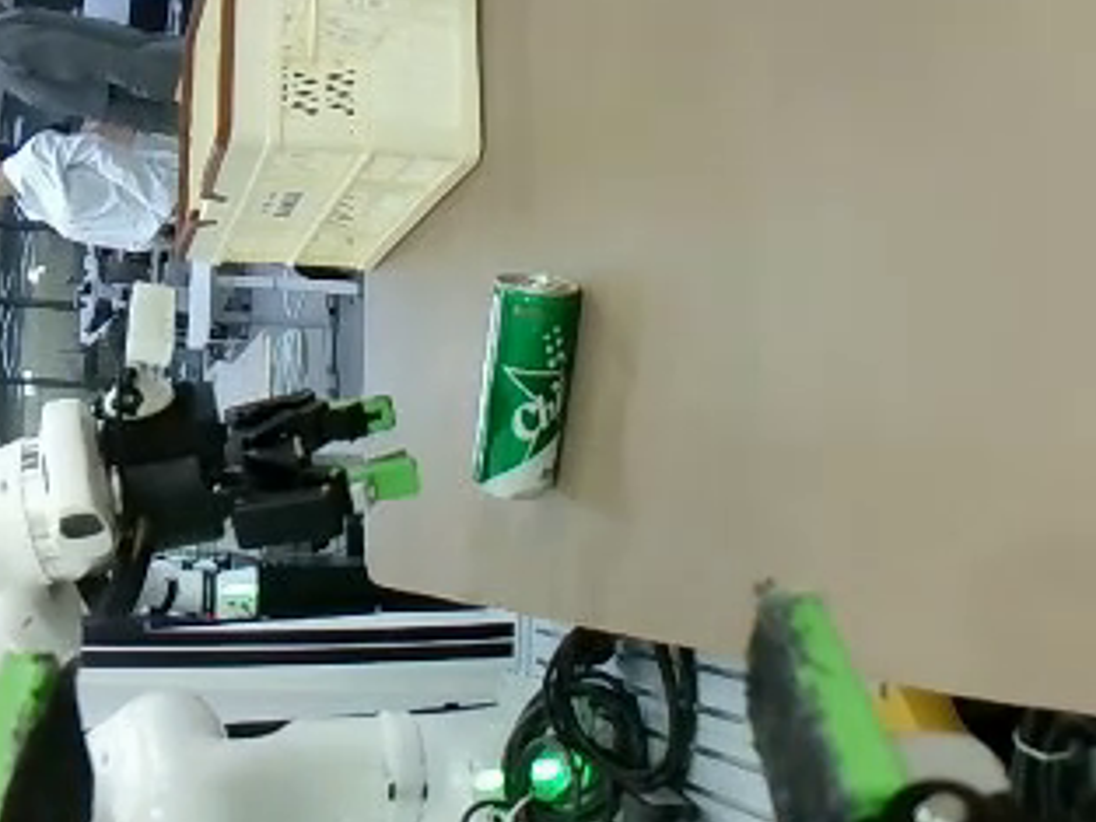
Along the horizontal axis of the image, is the basket near 348,64 left or right of the can near 526,386?
Answer:
Left.
In the camera image, is the basket near 348,64 up or down from the can near 526,386?
Answer:
Up.
Does the can near 526,386 measure over 7.7 cm across? True or false?
Answer:
False.
